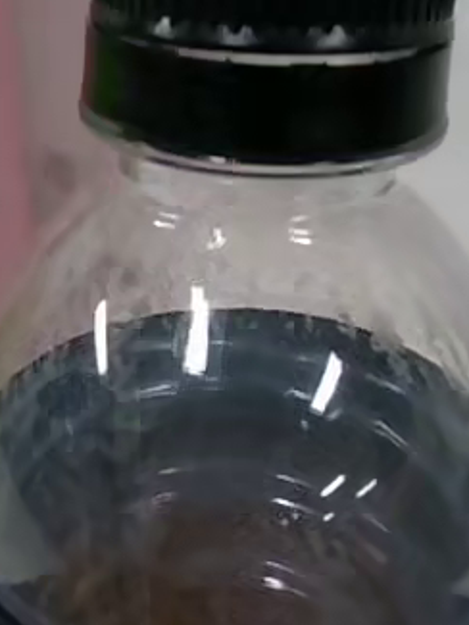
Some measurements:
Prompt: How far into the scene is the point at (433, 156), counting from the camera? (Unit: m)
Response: ~0.317 meters

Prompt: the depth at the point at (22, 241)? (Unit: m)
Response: ~0.317 meters

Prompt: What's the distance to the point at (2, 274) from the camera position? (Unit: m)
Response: ~0.300 meters

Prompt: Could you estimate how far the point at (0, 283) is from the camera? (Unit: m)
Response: ~0.299 meters

